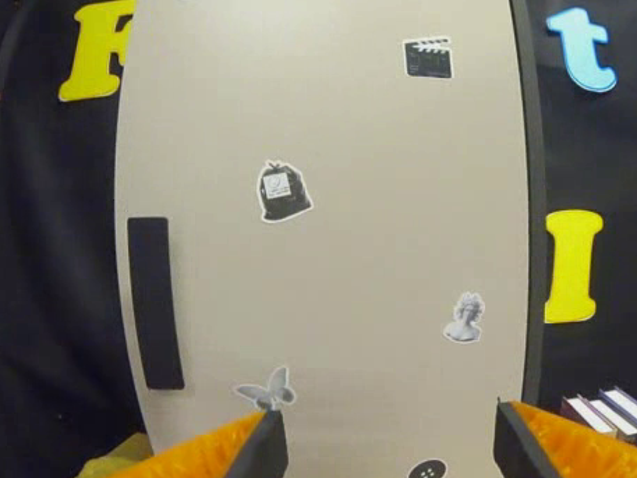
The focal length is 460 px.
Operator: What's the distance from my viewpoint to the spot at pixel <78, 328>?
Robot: 834 millimeters.
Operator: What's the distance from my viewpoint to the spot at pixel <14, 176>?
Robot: 806 millimeters.
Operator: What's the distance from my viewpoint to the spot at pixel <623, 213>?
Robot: 930 millimeters.
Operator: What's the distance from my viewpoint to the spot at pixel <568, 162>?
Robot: 938 millimeters.
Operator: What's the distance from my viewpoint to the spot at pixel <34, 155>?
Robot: 815 millimeters.
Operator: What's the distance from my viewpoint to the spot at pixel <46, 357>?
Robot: 825 millimeters.
